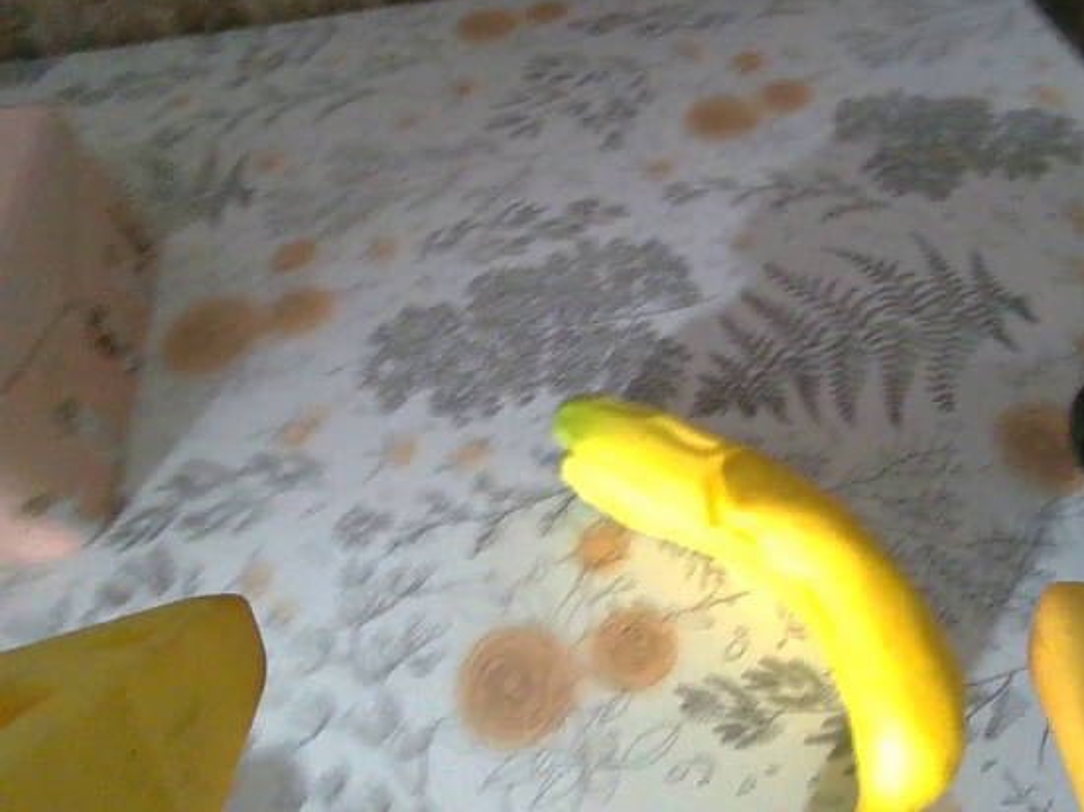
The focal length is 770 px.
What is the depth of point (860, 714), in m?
0.199
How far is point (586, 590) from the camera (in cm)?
27.4
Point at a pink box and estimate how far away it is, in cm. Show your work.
Pixel: (75, 249)
Edge pixels: (78, 144), (78, 546)
Apparent span = 546 − 144 = 402 px
True span ≈ 17.2 cm
Distance from the camera = focal length × true span ÷ apparent span = 770 × 17.2 ÷ 402 = 32.9 cm
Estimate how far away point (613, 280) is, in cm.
36.1
